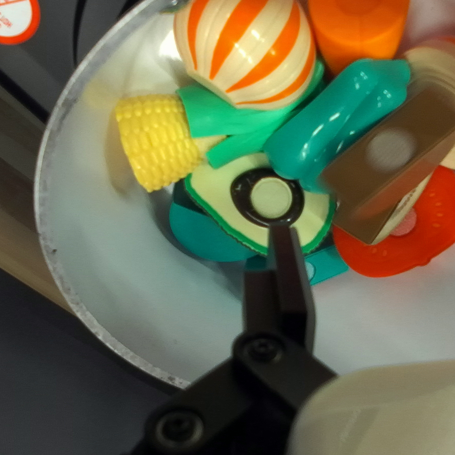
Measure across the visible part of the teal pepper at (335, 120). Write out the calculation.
Real size ≈ 5.5 cm
Edges: (285, 177), (389, 60)
Size in the image = √((389 − 285)² + (177 − 60)²) = 157 px
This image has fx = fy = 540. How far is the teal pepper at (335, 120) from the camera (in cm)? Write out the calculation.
Distance = focal length × real size / size in the image = 540 × 5.5 / 157 = 18.9 cm
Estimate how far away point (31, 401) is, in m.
0.464
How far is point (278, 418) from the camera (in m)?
0.095
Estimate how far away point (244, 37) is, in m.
0.176
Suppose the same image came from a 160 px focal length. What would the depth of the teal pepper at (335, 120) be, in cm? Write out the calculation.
Distance = focal length × real size / size in the image = 160 × 5.5 / 157 = 5.6 cm
